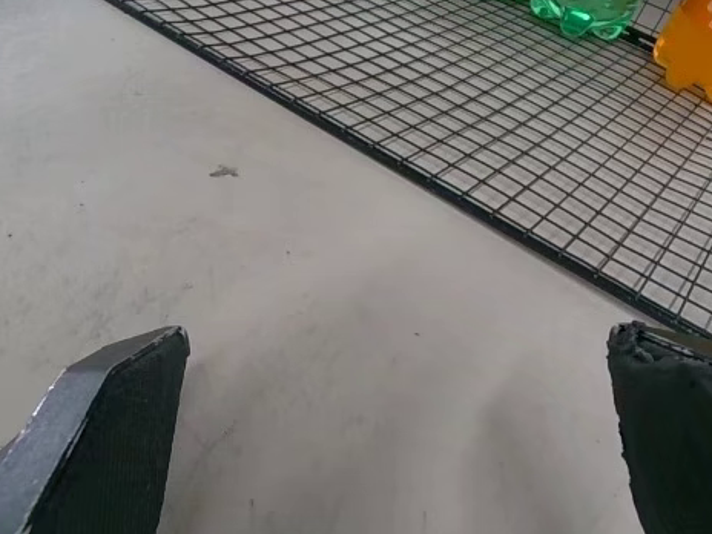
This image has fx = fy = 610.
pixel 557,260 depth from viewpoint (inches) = 7.7
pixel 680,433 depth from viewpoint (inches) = 3.0
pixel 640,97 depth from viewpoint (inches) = 13.2
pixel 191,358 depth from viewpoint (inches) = 5.0
